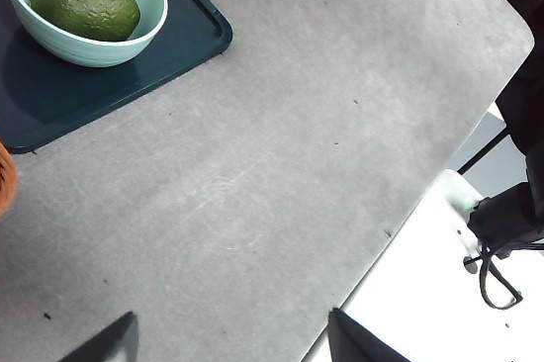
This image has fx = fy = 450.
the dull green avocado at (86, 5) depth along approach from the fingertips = 273 mm
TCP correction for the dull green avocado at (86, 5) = 114 mm to the left and 100 mm up
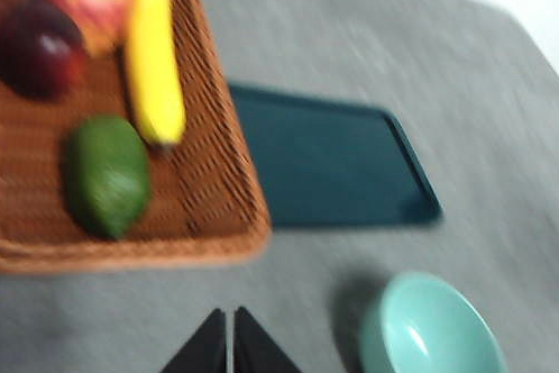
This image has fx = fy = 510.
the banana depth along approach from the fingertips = 316 mm
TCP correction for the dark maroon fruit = 127 mm to the left and 48 mm up
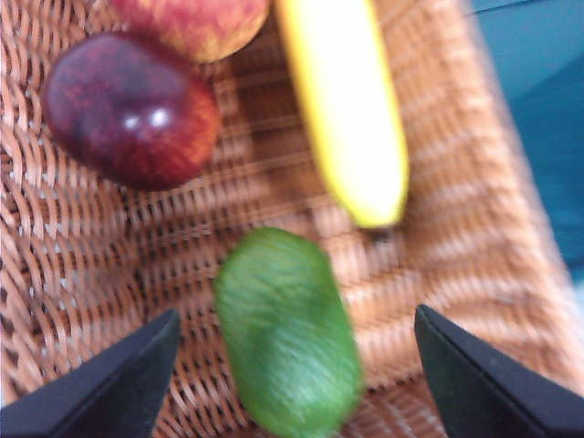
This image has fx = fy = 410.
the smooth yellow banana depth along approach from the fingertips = 75 mm
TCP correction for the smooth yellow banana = 20 mm to the right and 53 mm up
